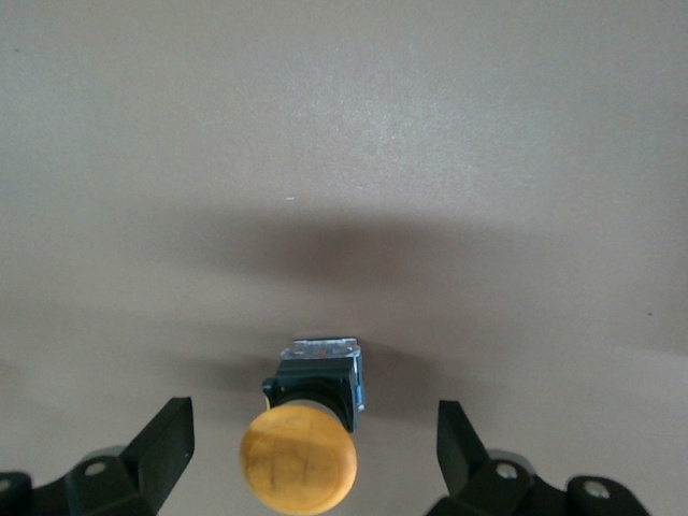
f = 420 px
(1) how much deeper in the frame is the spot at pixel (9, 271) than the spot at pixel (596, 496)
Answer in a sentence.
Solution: Relative to the spot at pixel (596, 496), the spot at pixel (9, 271) is further back by 11.7 cm.
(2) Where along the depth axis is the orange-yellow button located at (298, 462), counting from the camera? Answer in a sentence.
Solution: The range from the camera to the orange-yellow button located at (298, 462) is 12.9 cm.
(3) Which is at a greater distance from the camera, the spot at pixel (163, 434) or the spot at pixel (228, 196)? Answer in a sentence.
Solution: Comparing how far the spot at pixel (163, 434) and the spot at pixel (228, 196) are from the camera, the farther is the spot at pixel (228, 196).
